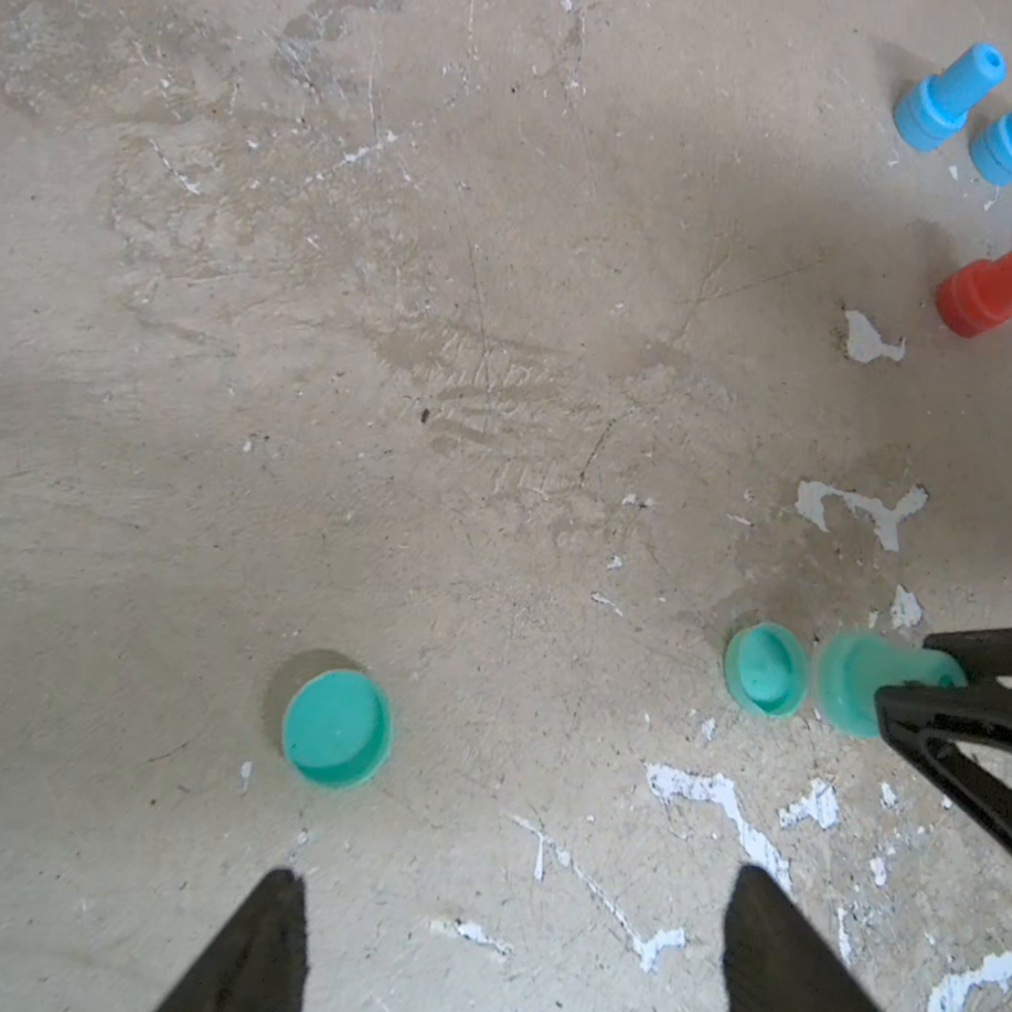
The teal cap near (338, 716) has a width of 2.6 centimetres.
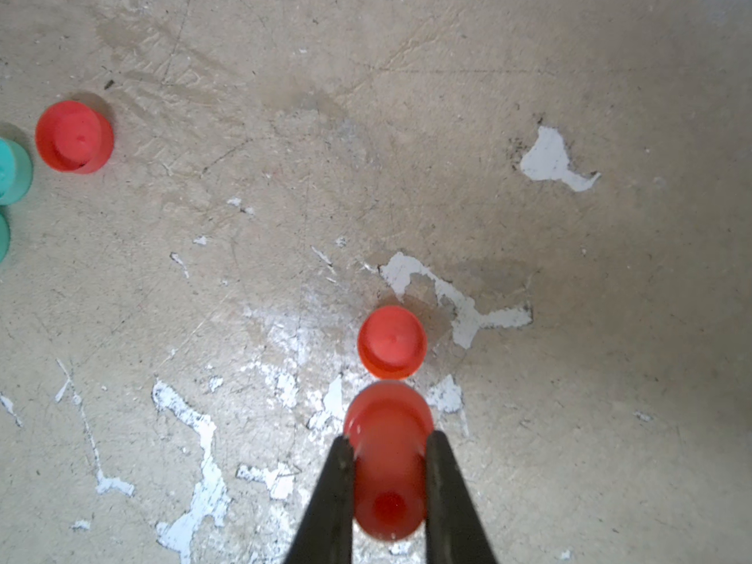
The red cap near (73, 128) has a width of 2.9 centimetres.
